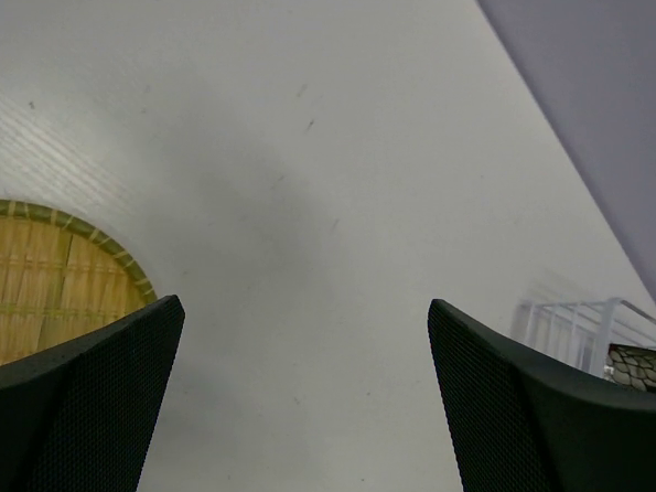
> dist the surface at column 55, row 414 to the surface at column 296, row 337?
Roughly 28.6 cm.
> Checking: how far is the surface at column 296, row 337 from my camera right now?
Roughly 36.0 cm.
> From where the camera is, is the surface at column 55, row 414 the more distant one compared to the surface at column 164, row 47? (Y/N)
N.
> Pick the farther one: the surface at column 104, row 337 or the surface at column 534, row 253.
The surface at column 534, row 253.
> In this picture, how far from the camera is the surface at column 191, row 384?
Roughly 31.3 cm.
